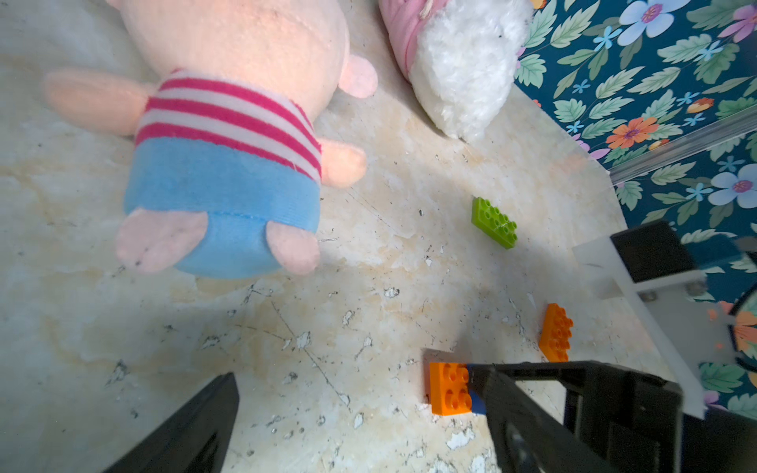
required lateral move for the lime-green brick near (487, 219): right
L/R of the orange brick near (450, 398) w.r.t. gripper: right
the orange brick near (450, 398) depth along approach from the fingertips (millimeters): 56
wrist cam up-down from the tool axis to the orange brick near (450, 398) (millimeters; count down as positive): 91
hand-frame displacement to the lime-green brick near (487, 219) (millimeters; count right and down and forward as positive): (135, 26, 205)
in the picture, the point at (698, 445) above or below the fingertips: below
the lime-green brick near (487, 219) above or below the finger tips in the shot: above
